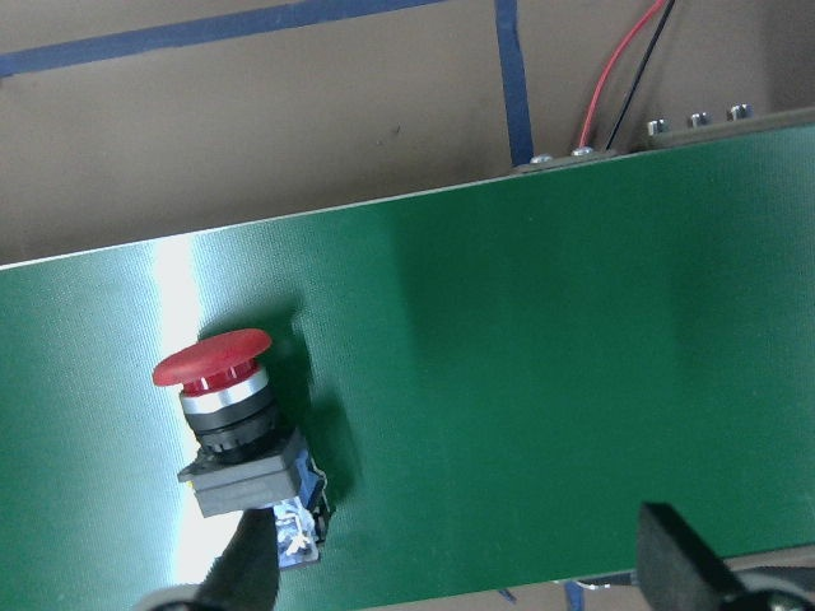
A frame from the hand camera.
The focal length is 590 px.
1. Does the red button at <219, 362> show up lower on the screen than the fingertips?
No.
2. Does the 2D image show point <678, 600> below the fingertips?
Yes.
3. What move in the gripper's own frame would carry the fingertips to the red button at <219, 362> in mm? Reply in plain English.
In gripper coordinates, the offset from the fingertips to the red button at <219, 362> is 72 mm to the left, 37 mm up and 31 mm forward.
